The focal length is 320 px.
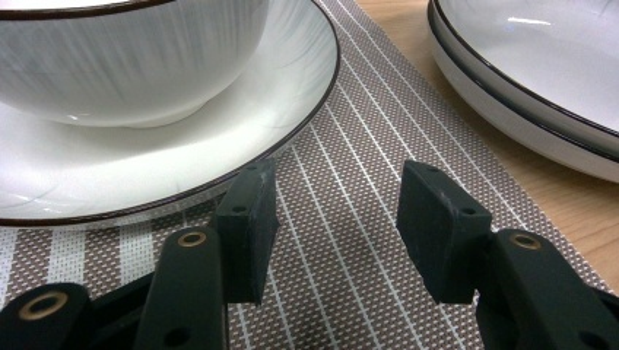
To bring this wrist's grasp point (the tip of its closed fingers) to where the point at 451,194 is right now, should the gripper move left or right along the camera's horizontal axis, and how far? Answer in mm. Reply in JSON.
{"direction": "right", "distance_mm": 24}

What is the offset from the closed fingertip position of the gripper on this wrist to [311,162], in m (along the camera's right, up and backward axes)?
(-0.009, 0.012, -0.028)

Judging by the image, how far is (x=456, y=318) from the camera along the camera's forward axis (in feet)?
0.343

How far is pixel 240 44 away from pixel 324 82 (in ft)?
0.128

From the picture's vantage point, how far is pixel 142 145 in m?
0.133

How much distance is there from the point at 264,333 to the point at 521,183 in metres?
0.126

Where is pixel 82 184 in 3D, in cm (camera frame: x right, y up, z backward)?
(-8.4, -0.4, -11.7)

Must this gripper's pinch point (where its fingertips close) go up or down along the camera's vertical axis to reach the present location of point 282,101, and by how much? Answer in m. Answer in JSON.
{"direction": "up", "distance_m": 0.042}

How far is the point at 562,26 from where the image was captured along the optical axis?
8.02 inches

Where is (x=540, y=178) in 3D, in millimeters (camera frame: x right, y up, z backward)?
(106, -2, -143)

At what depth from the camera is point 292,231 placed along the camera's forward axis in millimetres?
120

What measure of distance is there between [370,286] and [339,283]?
0.42 inches

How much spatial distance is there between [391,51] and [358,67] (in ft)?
0.098

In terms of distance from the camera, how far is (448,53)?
140 millimetres

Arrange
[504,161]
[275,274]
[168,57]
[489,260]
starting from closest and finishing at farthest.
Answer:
[489,260] → [168,57] → [275,274] → [504,161]

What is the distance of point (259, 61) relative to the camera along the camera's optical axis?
16.9cm

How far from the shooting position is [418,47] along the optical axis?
0.663ft

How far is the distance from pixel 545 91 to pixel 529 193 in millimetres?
72

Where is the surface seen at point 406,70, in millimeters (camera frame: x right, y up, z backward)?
(58, 61, -185)

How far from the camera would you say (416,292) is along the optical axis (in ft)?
0.358

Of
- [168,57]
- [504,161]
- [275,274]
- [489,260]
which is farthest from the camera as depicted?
[504,161]

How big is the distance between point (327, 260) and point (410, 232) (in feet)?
0.116

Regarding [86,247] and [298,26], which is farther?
[298,26]

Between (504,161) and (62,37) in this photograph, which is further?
(504,161)

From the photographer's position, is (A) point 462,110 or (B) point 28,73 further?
(A) point 462,110

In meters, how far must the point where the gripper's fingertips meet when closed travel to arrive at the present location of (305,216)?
0.019

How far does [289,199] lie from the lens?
0.129 metres
